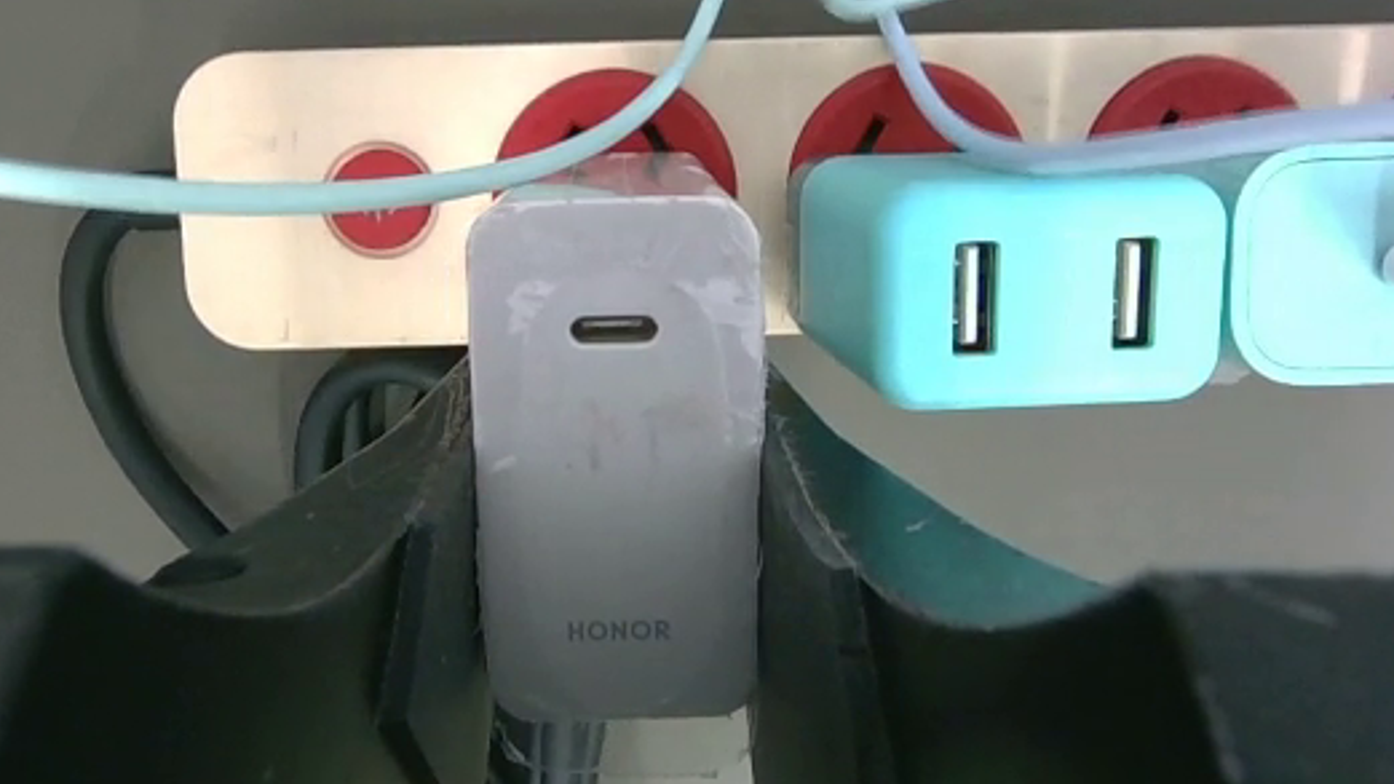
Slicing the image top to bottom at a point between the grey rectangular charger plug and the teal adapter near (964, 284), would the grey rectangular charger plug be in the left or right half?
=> left
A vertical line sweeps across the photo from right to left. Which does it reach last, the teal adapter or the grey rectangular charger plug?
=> the grey rectangular charger plug
